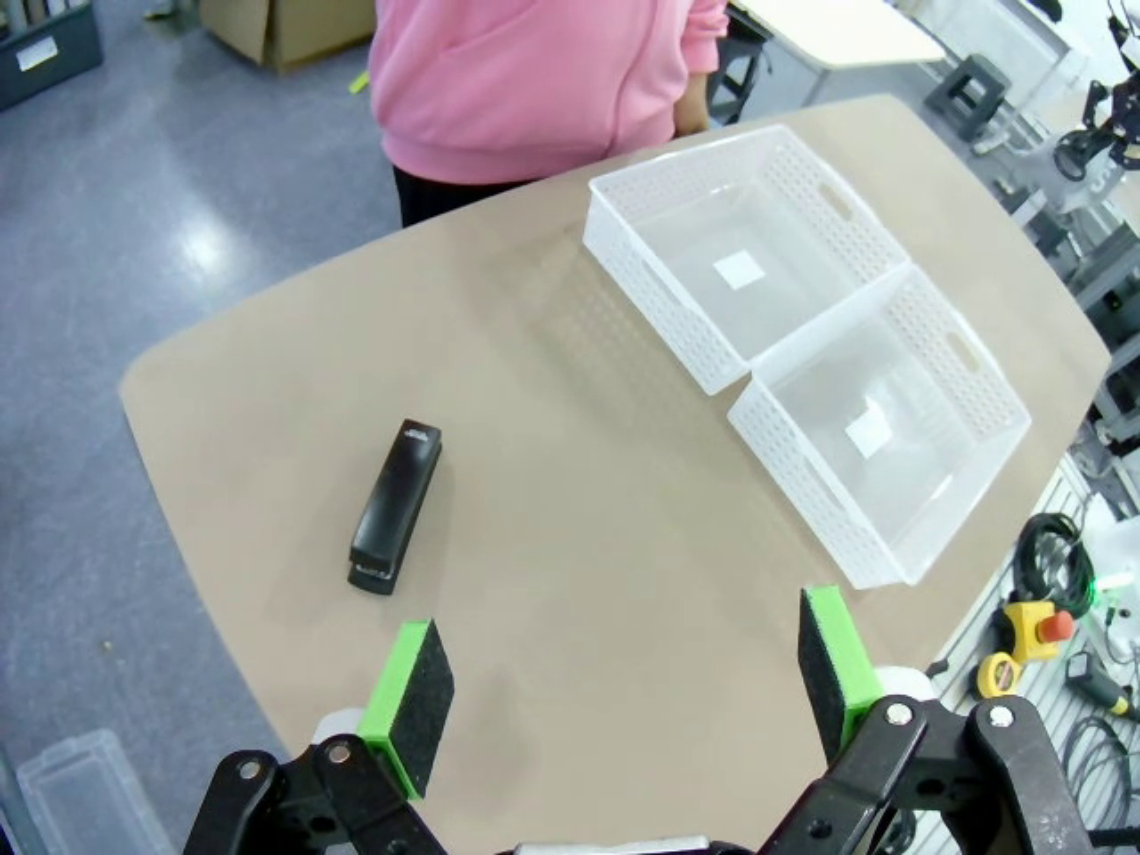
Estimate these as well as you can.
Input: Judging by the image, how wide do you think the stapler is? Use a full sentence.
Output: The width of the stapler is 3.2 centimeters.
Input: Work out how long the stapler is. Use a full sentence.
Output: The length of the stapler is about 12.2 centimeters.
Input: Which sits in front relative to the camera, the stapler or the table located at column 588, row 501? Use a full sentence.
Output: The nearer to the camera, of the stapler and the table, is the stapler.
